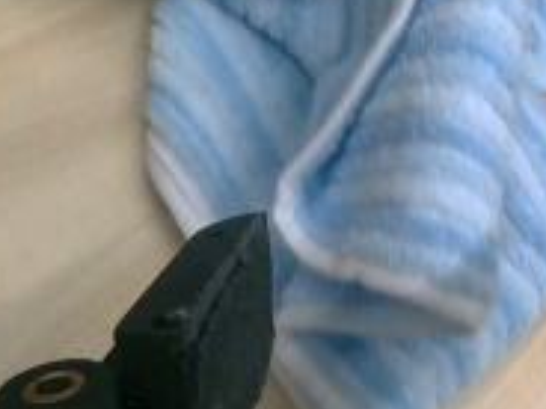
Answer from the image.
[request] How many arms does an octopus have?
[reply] An octopus has eight arms.
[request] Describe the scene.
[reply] A soft blue and white striped towel lies folded and rumpled on a light, wood-like surface. A black gripper finger reaches in from the lower left, close to the towel's edge. The image is slightly blurry.
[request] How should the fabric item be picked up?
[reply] Pinch a raised fold or edge gently and lift slowly, since it is soft and will sag.
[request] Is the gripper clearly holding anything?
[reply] No, its visible finger is right beside the towel, but no clear grasp can be seen.
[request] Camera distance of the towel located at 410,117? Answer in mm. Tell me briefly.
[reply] 124 mm, roughly.
